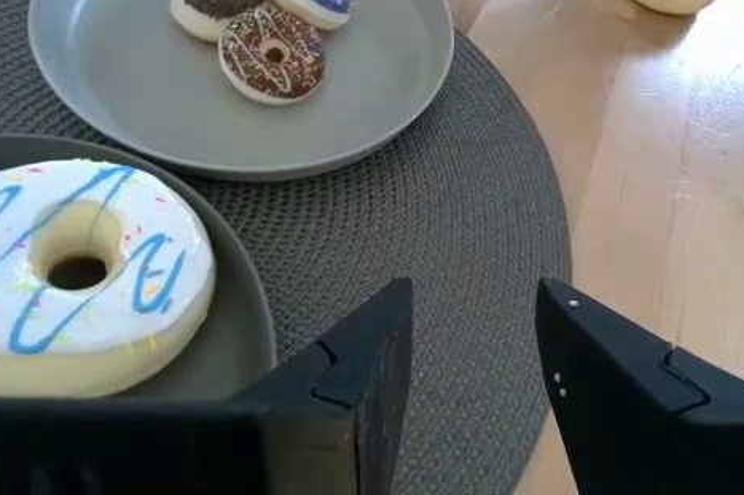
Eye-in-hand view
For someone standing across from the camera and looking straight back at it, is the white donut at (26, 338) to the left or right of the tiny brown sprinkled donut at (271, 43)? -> right
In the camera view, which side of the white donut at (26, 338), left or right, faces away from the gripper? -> left
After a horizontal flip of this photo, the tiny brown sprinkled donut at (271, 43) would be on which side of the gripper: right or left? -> right
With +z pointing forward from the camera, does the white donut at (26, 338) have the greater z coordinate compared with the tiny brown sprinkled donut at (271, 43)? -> no
